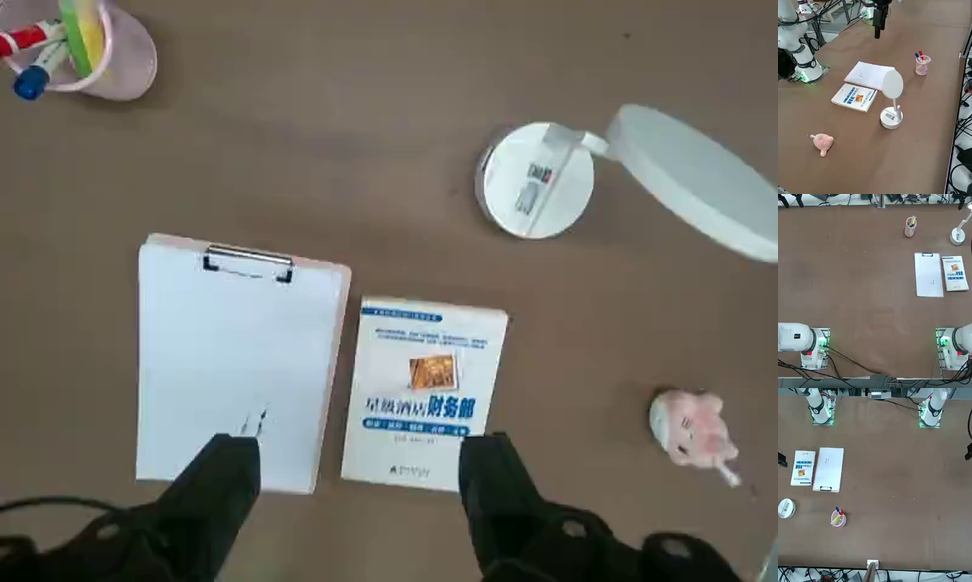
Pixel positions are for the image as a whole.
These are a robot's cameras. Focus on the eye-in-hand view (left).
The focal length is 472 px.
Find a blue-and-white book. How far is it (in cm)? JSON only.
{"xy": [426, 393], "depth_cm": 56.4}
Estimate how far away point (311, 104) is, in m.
0.48
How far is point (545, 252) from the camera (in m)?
0.54
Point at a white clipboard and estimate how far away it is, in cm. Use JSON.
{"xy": [237, 364], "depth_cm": 54.5}
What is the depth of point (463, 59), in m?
0.47
